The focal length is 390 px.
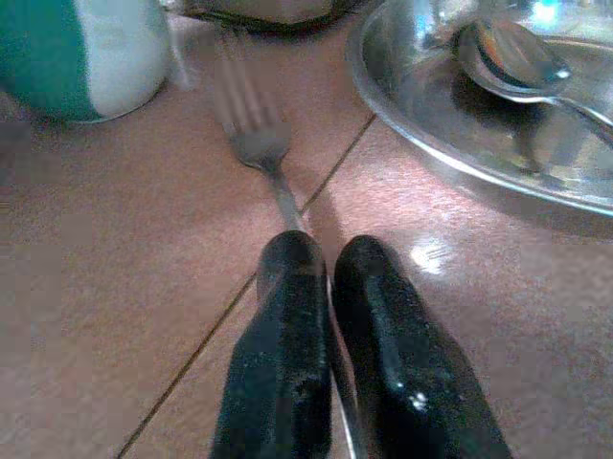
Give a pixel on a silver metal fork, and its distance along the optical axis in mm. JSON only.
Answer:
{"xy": [256, 158], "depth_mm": 152}

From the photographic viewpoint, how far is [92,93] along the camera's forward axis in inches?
6.19

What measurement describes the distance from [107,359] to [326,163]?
0.097 metres

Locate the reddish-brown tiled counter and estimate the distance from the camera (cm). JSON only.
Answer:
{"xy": [115, 258], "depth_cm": 13.1}

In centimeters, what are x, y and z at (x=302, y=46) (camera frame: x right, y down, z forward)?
(-0.4, -9.7, 20.2)

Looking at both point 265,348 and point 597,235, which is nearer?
point 265,348

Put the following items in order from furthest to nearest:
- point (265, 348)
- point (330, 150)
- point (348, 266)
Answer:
point (330, 150)
point (348, 266)
point (265, 348)

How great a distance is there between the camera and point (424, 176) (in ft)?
0.440

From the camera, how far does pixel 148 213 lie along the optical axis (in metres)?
0.142

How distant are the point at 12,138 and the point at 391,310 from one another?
0.198 meters

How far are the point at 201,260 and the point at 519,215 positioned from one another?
0.327 ft

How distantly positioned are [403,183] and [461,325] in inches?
2.11

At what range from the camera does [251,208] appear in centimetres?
13.7

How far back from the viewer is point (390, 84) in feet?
0.510

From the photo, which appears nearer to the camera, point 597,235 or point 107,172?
point 597,235

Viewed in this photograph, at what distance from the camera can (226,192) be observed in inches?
5.66

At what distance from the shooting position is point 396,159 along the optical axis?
0.466 ft

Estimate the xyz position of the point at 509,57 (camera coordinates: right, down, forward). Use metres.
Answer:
(0.077, -0.066, 0.146)

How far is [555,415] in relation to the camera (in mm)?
87
